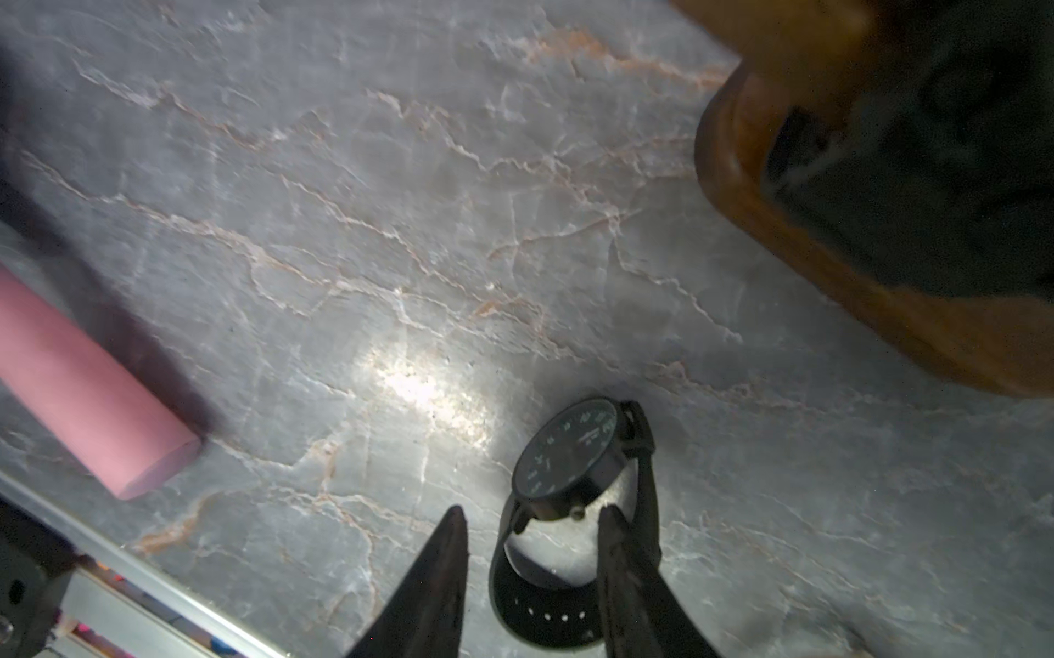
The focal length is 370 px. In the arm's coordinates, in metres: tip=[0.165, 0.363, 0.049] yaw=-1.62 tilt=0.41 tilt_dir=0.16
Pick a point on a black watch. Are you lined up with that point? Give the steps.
Black watch: at (543, 611)
Where the gripper would land: (541, 461)
Error right in the picture ≈ 0.001 m
Error up in the picture ≈ -0.047 m
Picture right, in the arm's axes = (cos(yaw), sin(yaw)) = (cos(-1.62), sin(-1.62)) = (-0.049, -0.999)
Picture up, in the arm's axes = (-sin(yaw), cos(yaw)) = (0.999, -0.049)
Move = error right * picture right + error up * picture up = 0.001 * (-0.049, -0.999) + (-0.047) * (0.999, -0.049) = (-0.047, 0.001) m
New position = tip + move = (0.165, 0.363) + (-0.047, 0.001) = (0.118, 0.364) m
Distance to move = sqrt((-0.047)^2 + 0.001^2) = 0.047 m
Lined up (within 0.02 m)? 0.047 >= 0.02, so no
